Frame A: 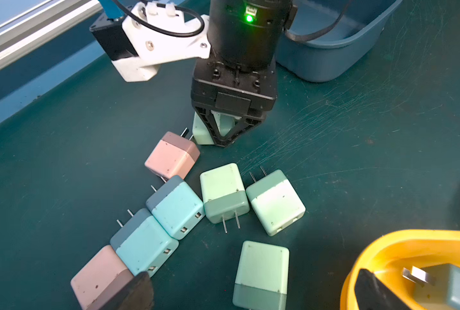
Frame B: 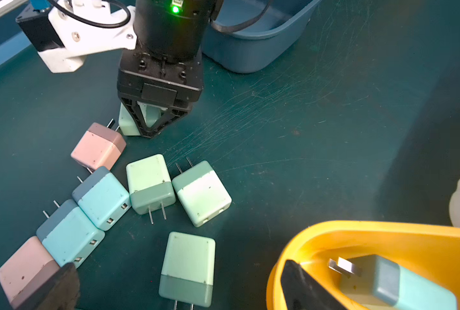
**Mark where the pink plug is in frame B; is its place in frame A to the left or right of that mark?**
right

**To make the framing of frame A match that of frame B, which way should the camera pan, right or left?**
right

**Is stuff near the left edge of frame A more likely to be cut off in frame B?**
yes

